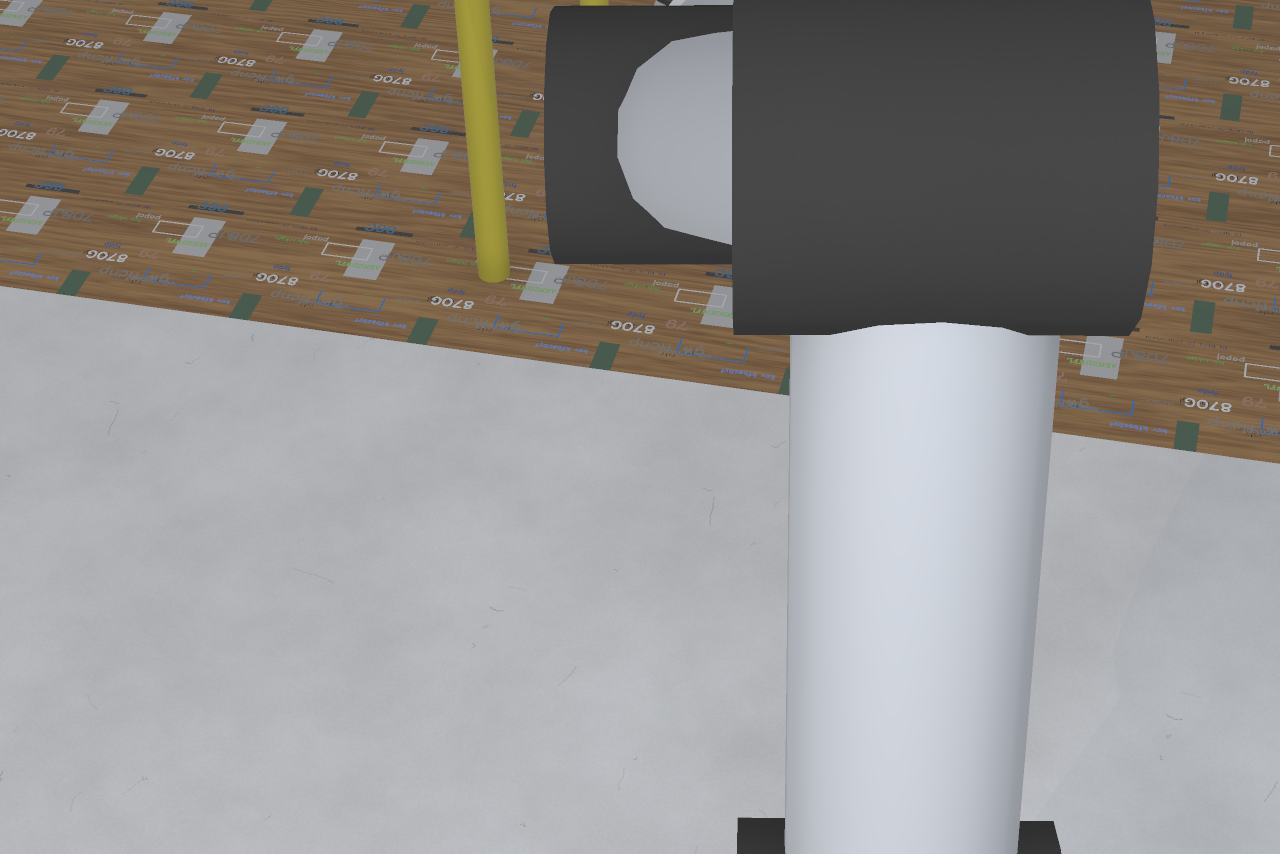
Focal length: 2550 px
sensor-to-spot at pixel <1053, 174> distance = 0.46 meters.
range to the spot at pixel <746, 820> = 0.63 meters.
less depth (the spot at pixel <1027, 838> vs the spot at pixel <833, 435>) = The spot at pixel <833, 435>.
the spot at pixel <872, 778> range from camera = 0.56 meters.
